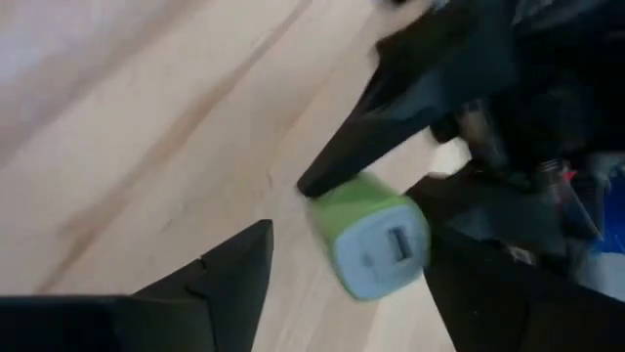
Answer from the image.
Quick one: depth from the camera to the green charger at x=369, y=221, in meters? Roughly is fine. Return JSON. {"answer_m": 0.08}
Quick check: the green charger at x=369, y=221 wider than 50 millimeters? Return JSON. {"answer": false}
